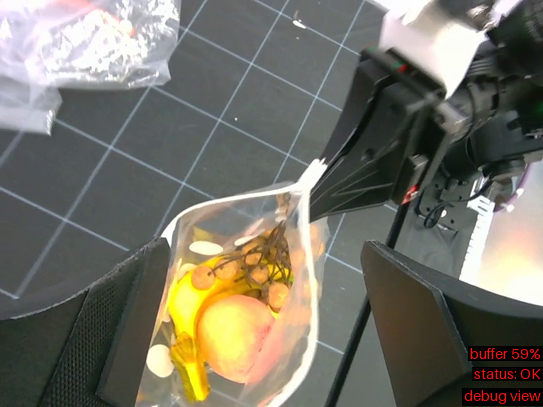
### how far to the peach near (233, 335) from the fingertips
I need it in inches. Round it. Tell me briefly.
Roughly 7 in.

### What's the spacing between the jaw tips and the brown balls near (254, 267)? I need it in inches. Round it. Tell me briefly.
7 in in a straight line.

